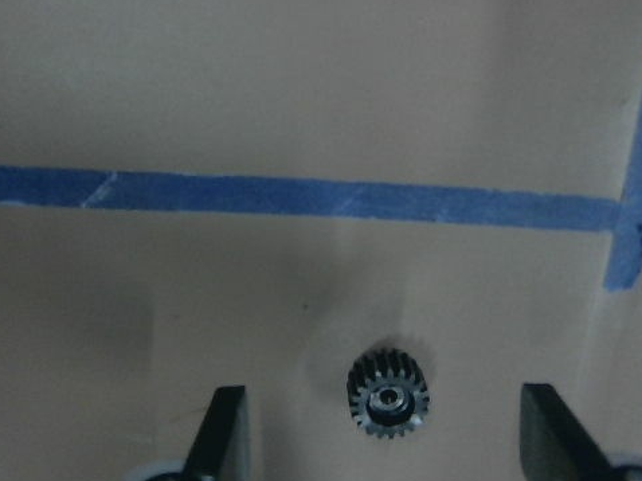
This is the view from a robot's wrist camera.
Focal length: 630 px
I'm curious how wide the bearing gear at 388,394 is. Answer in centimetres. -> 2.3
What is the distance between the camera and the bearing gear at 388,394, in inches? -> 7.4
